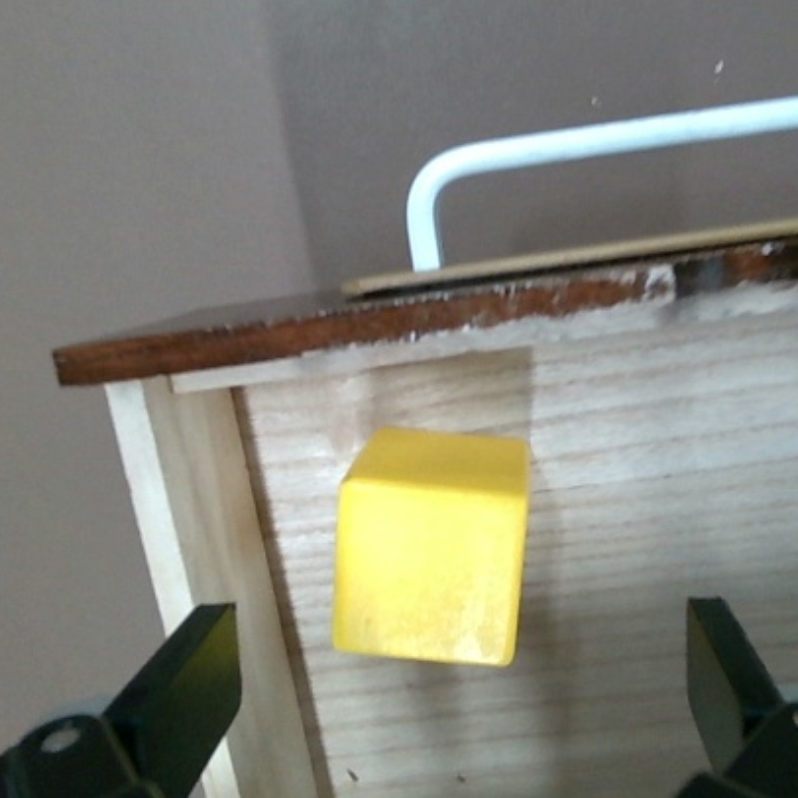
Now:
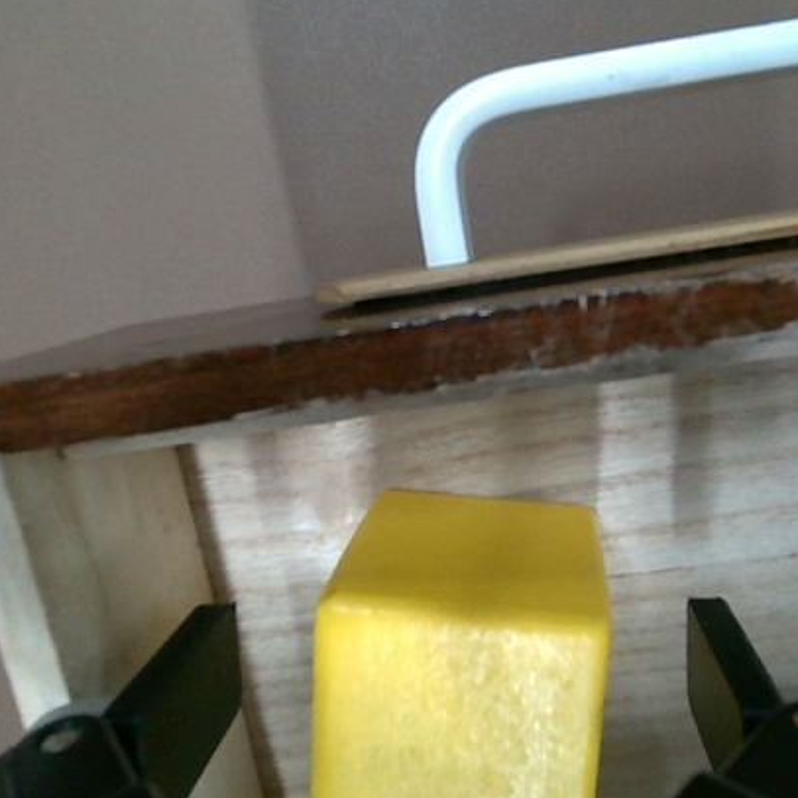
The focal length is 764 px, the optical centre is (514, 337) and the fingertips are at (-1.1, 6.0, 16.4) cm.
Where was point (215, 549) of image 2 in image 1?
[258, 470]
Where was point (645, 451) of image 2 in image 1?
[563, 401]
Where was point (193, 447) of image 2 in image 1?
[244, 395]
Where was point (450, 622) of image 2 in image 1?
[426, 496]
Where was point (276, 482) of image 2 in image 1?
[303, 421]
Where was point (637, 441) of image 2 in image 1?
[558, 394]
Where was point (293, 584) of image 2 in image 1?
[313, 496]
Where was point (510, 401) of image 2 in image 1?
[469, 364]
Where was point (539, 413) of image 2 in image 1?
[490, 374]
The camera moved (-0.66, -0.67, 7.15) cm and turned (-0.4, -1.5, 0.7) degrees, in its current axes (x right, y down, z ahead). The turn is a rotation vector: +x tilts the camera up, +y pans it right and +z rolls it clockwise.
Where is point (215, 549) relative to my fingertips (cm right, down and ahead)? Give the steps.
In image 1: (258, 470)
Lens distortion: small
Without the rotation = (258, 470) rotated by (0.4, 1.5, -0.7) degrees = (282, 466)
Parallax in y = 466 - 549 = -83 px
Pixels from centre = 466 - 337 = 129 px
Depth = (focal length * move down - pixels from centre * move ahead) / parallax = (764 * (-0.67) - 129 * 7.15) / (-83) = (-511.88 - 922.35) / (-83) = -1434.23 / (-83) = 17.3 cm
Right of the camera = (x - centre x) * depth / focal length = (215 - 514) * 17.3 / 764 = -6.8 cm
Down from the camera = (y - centre y) * depth / focal length = (549 - 337) * 17.3 / 764 = 4.8 cm
From the fingertips = (right, down, depth) - fingertips = (-6.8, 4.8, 17.3) - (-1.1, 6.0, 16.4) = (-5.7, -1.2, 0.9) cm
Would the fingertips close on that exact spot? no
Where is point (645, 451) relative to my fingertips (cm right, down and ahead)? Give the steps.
In image 1: (563, 401)
Lens distortion: small
Without the rotation = (563, 401) rotated by (0.4, 1.5, -0.7) degrees = (584, 395)
Parallax in x = 584 - 645 = -61 px
Pixels from centre = 584 - 514 = 70 px
Depth = (focal length * move right - pixels from centre * move ahead) / parallax = (764 * (-0.66) - 70 * 7.15) / (-61) = (-504.24 - 500.5) / (-61) = -1004.74 / (-61) = 16.5 cm
Right of the camera = (x - centre x) * depth / focal length = (645 - 514) * 16.5 / 764 = 2.8 cm
Down from the camera = (y - centre y) * depth / focal length = (451 - 337) * 16.5 / 764 = 2.5 cm
From the fingertips = (right, down, depth) - fingertips = (2.8, 2.5, 16.5) - (-1.1, 6.0, 16.4) = (3.9, -3.5, 0.1) cm
Would the fingertips close on that exact spot? no
